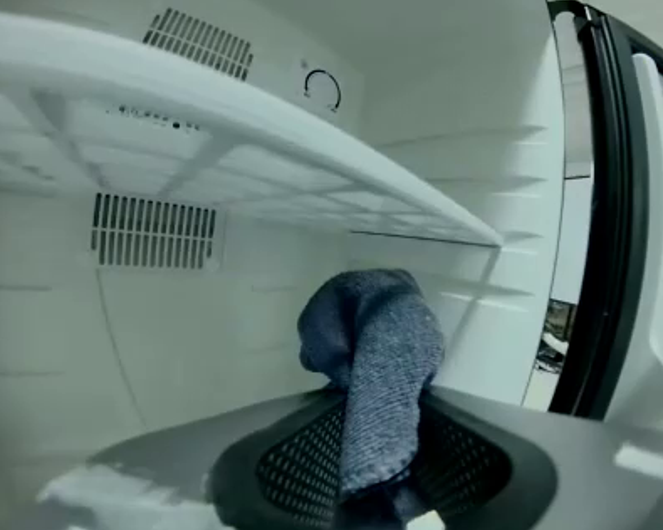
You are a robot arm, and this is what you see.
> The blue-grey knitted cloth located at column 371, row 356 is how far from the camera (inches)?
The camera is separated from the blue-grey knitted cloth located at column 371, row 356 by 3.6 inches.
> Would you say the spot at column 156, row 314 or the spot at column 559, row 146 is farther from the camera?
Ranking the spot at column 156, row 314 and the spot at column 559, row 146 by depth, the farther comes out as the spot at column 156, row 314.
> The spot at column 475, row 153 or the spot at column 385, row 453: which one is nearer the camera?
Between the spot at column 475, row 153 and the spot at column 385, row 453, the one more in the foreground is the spot at column 385, row 453.
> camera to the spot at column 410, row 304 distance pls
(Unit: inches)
The camera's distance to the spot at column 410, row 304 comes out to 3.9 inches.
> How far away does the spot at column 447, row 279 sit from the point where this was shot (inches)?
The spot at column 447, row 279 is at a depth of 7.1 inches.
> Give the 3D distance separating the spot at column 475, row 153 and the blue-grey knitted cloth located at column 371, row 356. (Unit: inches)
Measured point to point, the spot at column 475, row 153 and the blue-grey knitted cloth located at column 371, row 356 are 6.8 inches apart.
